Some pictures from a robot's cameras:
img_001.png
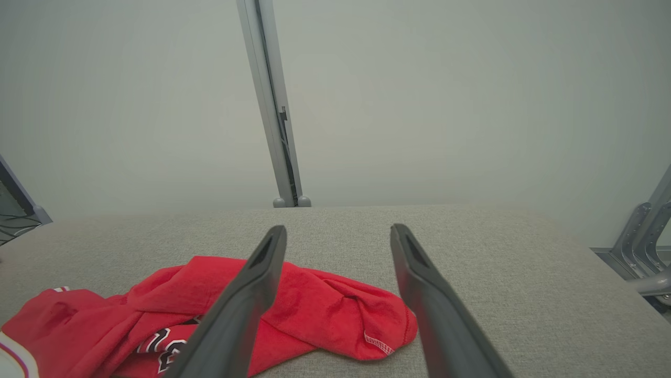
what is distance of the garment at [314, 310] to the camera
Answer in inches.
9.3
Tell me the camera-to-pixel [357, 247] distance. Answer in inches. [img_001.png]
14.4
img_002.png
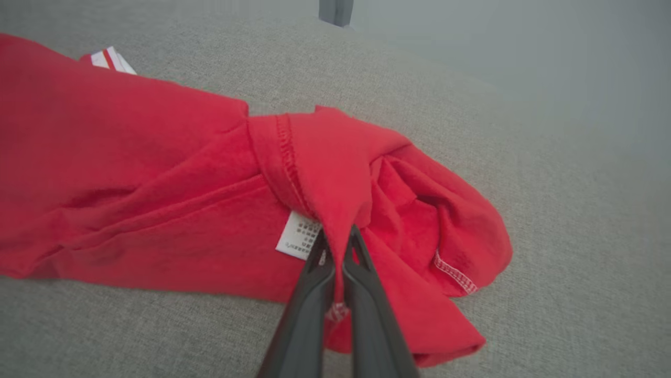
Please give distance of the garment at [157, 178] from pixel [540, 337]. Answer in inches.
8.6
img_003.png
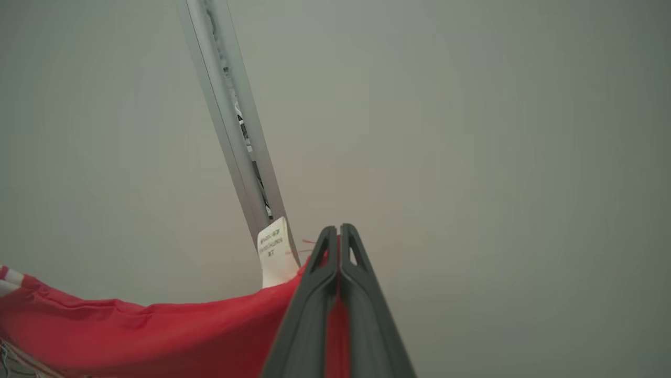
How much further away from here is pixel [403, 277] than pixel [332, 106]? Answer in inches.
2.7
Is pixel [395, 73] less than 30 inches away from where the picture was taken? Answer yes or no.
yes
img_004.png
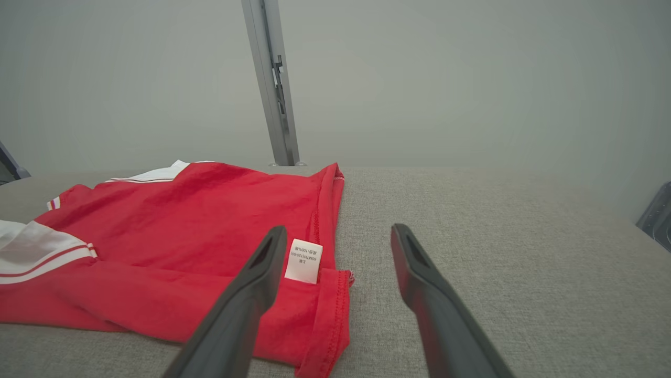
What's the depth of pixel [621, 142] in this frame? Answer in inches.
22.2
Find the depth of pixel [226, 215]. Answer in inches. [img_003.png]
17.1
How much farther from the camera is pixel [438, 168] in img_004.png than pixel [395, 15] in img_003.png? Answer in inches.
3.2
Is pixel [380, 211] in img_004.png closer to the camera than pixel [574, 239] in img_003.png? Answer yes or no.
yes
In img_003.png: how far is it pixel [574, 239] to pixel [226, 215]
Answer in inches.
20.8
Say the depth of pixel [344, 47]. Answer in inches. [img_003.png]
13.7
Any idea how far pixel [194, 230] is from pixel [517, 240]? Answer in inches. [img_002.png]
8.0
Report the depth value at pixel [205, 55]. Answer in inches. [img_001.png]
24.0
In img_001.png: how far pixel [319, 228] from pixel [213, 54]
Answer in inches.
20.3
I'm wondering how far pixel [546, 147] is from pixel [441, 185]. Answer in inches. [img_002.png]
7.0
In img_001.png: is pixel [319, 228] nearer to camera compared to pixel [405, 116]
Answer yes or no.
yes
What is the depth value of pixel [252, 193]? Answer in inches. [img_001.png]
31.8
